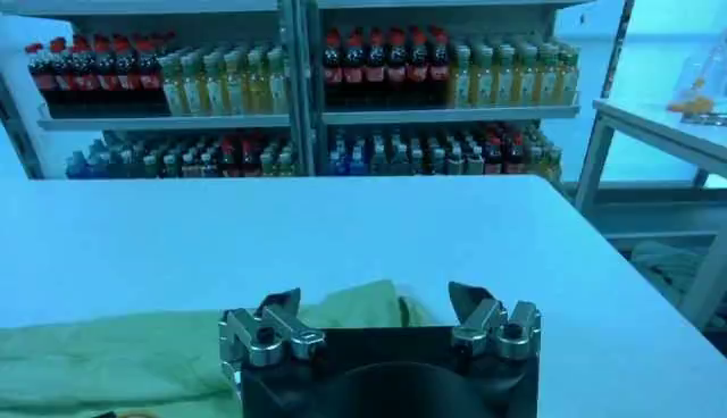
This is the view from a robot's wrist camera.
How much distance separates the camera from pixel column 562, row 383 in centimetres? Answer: Around 33.2 cm
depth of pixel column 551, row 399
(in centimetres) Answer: Around 32.3 cm
